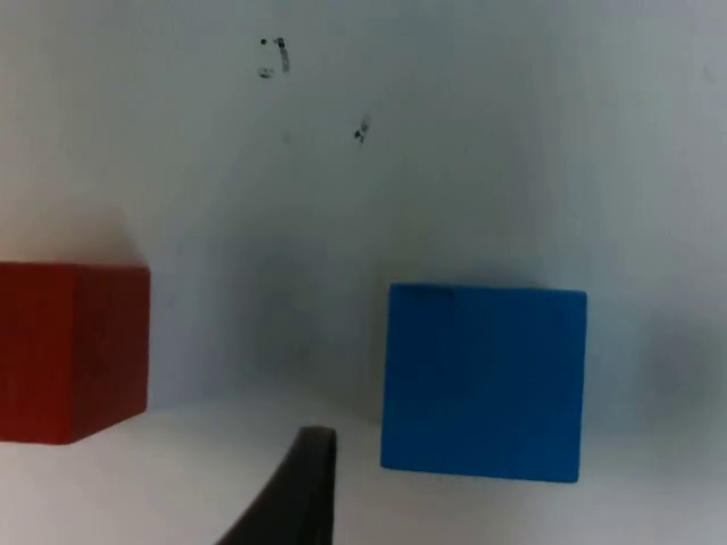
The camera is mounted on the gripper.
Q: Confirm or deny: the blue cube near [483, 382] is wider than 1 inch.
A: Yes
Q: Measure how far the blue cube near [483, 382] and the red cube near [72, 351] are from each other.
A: 4.3 inches
